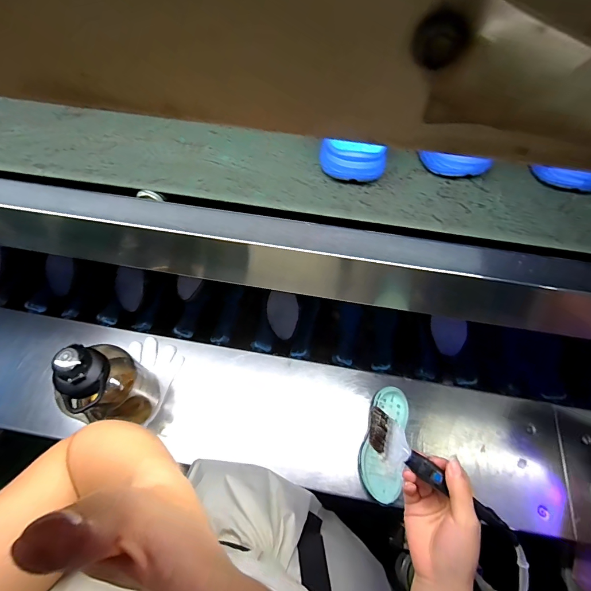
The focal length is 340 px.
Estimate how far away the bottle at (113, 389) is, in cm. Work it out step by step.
Endpoints: (52, 384), (160, 384)
True size: about 18.6 cm
Size in pixels = 160 - 52 = 108 px
Distance = focal length * true size / size in pixels = 340 * 18.6 / 108 = 58.6 cm
